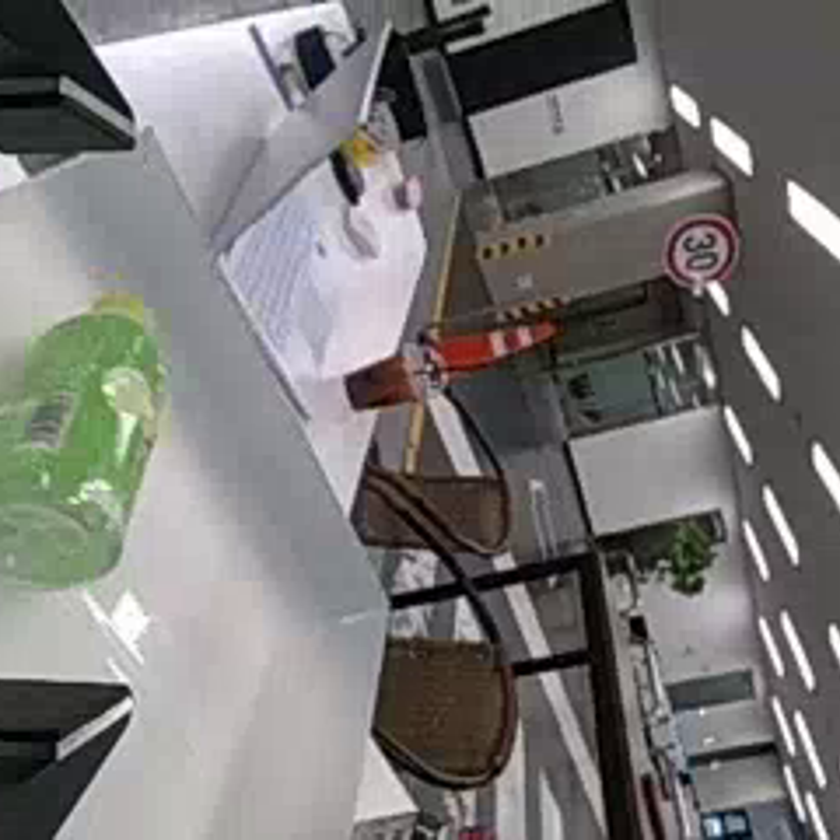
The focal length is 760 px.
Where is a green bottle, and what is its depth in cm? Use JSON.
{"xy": [36, 512], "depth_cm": 28.3}
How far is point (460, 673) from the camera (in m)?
1.324
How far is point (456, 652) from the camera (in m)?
1.351
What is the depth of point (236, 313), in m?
0.405
